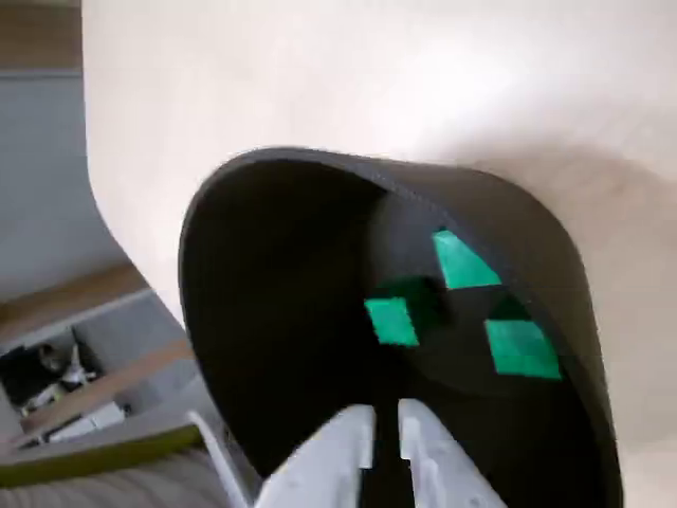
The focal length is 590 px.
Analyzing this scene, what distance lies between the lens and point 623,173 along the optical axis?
0.482 feet

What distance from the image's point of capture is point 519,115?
6.29 inches

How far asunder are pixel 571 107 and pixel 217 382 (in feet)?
0.486

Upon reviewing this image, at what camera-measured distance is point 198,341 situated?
184 mm

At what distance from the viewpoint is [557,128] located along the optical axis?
15.4 centimetres

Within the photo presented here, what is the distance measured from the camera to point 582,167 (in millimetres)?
153

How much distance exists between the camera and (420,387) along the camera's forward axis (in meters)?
0.239

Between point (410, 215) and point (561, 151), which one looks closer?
point (561, 151)

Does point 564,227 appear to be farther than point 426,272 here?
No

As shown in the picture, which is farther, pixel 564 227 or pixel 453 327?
pixel 453 327

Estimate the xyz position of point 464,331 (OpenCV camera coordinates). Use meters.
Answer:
(0.033, 0.031, 0.223)

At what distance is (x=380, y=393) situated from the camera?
9.35 inches

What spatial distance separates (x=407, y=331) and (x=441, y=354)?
0.023 m

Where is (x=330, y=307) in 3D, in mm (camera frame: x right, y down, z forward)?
(-21, 23, 237)

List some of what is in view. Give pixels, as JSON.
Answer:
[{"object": "pot", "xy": [266, 191]}]

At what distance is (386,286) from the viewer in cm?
23.4

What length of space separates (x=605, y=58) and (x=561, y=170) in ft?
0.118
